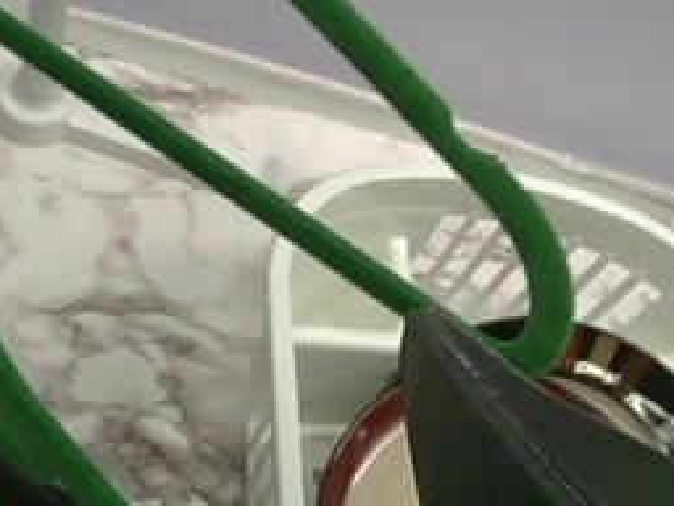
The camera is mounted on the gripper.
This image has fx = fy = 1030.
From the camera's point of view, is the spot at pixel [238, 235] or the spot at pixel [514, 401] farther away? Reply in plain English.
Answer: Measured from the camera, the farther of the spot at pixel [514, 401] and the spot at pixel [238, 235] is the spot at pixel [238, 235].
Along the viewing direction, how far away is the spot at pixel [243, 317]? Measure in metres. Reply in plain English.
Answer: The camera sees the spot at pixel [243, 317] at a depth of 0.689 meters.
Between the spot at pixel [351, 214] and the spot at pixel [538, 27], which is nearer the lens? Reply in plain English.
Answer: Between the spot at pixel [538, 27] and the spot at pixel [351, 214], the one more in the foreground is the spot at pixel [351, 214].
